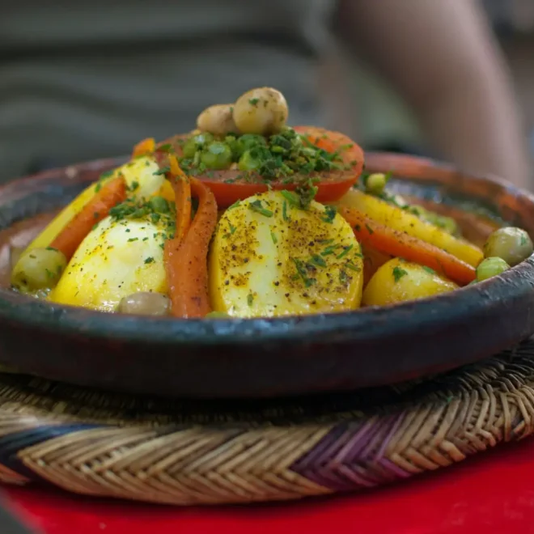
The carrot at column 189, row 247 is at a depth of 483 mm.
The clay tagine bowl at column 235, row 343 sits 413 mm from the camera.
The picture puts the tomato slice at column 257, row 184 at a depth of 500 mm.
The distance from the camera to the spot at column 88, row 410 is 445 mm.
